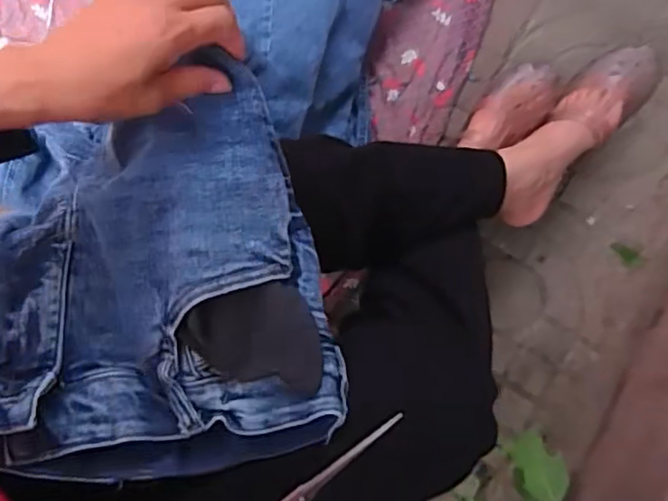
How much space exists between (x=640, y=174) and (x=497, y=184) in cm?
29.5

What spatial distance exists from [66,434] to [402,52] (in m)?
0.702

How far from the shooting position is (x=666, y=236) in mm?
924

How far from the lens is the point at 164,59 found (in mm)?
354

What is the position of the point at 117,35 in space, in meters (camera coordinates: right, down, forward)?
(-0.128, -0.127, 0.342)

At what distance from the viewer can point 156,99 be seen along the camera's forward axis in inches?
14.98

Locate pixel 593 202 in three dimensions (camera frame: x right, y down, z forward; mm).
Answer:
(343, -71, 917)

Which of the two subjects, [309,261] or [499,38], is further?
[499,38]

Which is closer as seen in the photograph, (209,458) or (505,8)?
(209,458)

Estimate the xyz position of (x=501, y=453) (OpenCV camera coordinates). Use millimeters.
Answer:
(197, 245, 861)

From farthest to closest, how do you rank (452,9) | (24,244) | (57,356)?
(452,9)
(24,244)
(57,356)

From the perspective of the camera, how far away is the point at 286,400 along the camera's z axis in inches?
17.28

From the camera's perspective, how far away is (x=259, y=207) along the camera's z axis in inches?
16.79

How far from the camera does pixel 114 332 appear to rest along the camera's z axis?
17.07 inches

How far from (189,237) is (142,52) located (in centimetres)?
13.0

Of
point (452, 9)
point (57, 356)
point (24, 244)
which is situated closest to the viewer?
point (57, 356)

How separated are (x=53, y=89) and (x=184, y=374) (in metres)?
0.209

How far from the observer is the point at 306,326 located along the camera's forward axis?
1.448 ft

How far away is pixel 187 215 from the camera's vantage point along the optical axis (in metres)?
0.417

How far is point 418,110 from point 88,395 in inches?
25.11

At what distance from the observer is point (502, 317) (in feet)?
2.888

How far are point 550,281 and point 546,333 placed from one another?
0.222 ft

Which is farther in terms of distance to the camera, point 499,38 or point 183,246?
point 499,38
